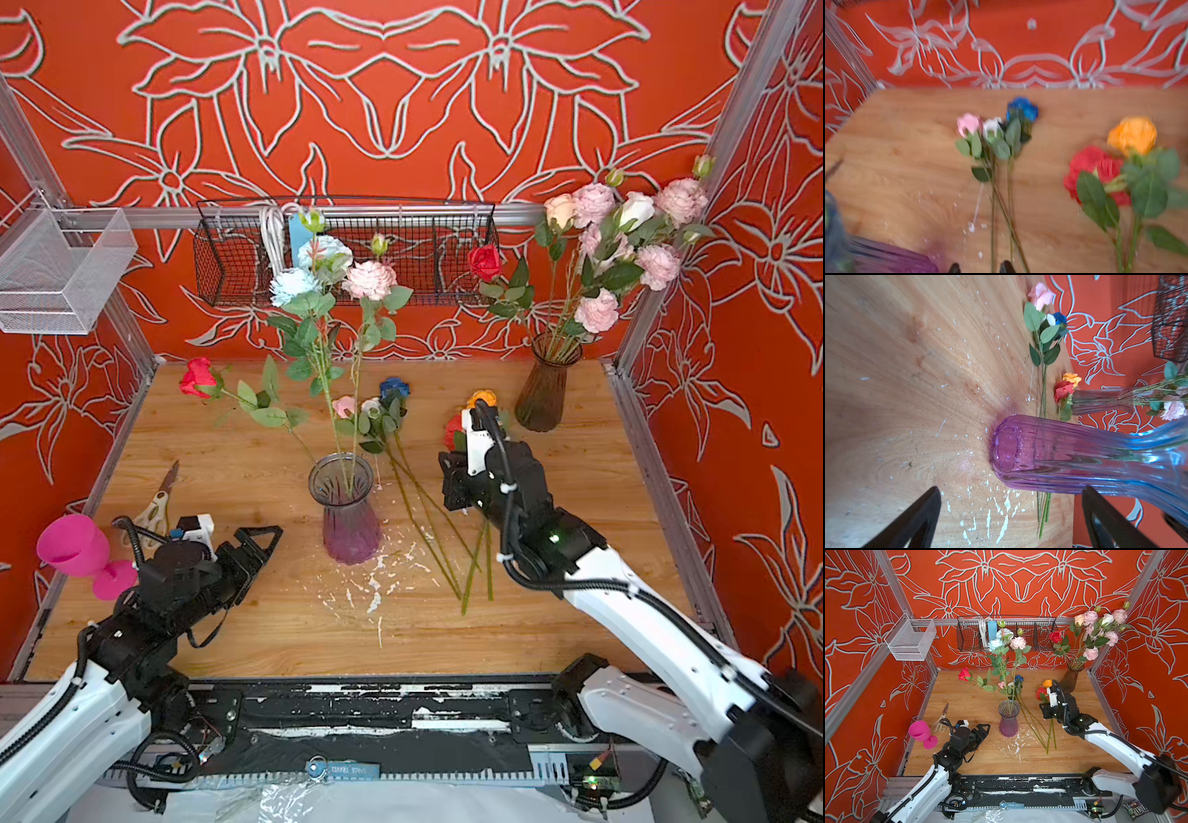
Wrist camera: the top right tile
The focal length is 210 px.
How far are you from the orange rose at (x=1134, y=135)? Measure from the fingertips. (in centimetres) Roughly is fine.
~35 centimetres.

